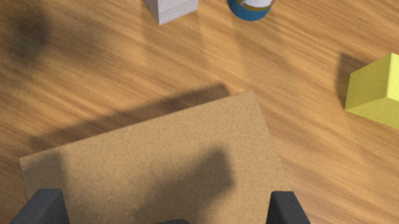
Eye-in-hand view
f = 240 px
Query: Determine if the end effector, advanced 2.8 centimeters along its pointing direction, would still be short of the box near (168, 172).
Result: Yes.
